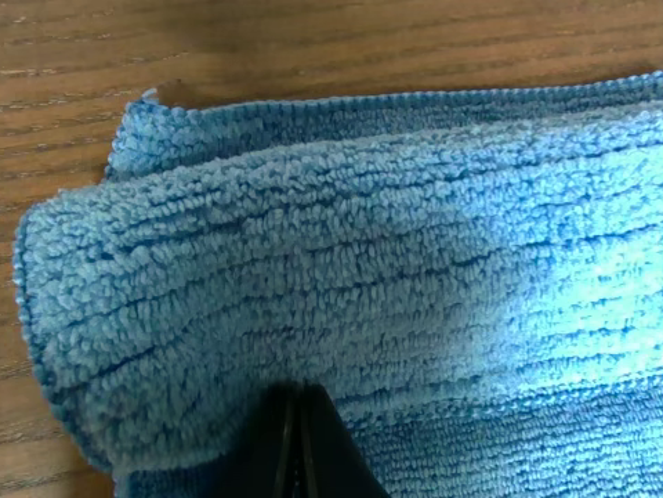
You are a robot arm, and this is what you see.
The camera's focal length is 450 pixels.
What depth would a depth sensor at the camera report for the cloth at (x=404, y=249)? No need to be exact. 84 millimetres, roughly.
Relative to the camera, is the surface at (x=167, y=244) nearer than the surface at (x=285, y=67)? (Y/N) Y
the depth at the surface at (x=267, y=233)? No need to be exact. Roughly 77 millimetres from the viewpoint.
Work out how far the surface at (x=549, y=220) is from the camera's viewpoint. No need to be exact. Maybe 91 millimetres.
